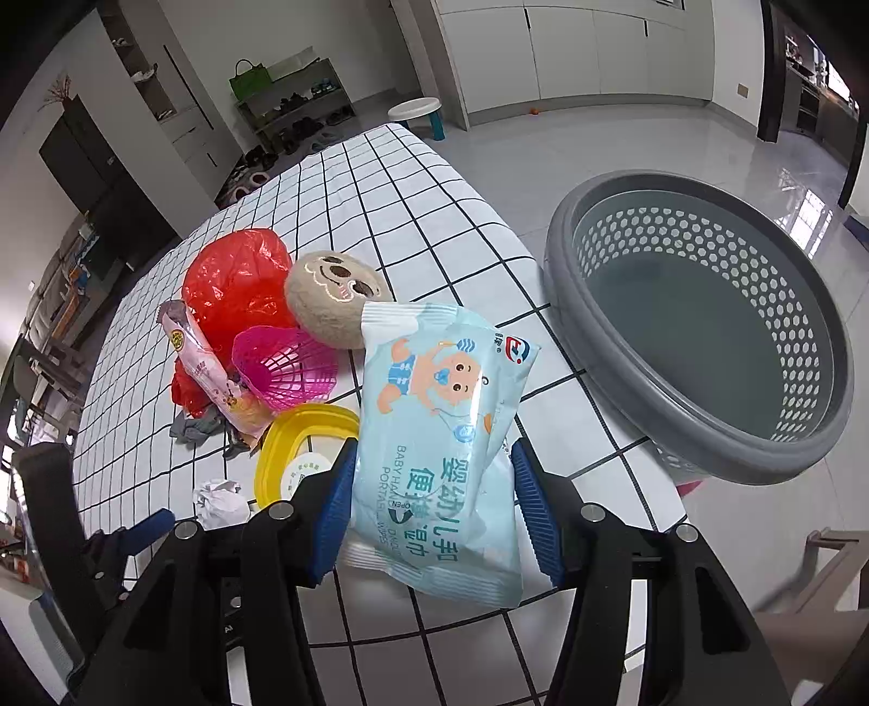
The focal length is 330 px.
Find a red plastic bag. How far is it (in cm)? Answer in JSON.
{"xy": [233, 283], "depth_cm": 19.0}
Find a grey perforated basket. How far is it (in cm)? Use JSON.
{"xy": [701, 320], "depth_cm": 28.6}
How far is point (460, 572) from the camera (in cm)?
9.5
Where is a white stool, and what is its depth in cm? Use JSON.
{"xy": [421, 106], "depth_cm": 117.2}
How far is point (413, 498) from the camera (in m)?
0.093
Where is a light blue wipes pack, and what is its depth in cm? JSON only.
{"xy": [433, 518], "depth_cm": 9.1}
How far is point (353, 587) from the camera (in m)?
0.139
